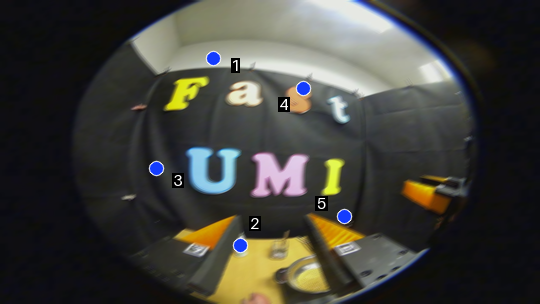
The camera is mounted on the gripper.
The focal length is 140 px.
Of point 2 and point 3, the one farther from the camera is point 3.
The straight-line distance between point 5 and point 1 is 199.9 cm.
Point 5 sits 93.9 cm from the camera.
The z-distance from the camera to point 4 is 92.3 cm.
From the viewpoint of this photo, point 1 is 85.2 cm away.
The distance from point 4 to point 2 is 122.3 cm.
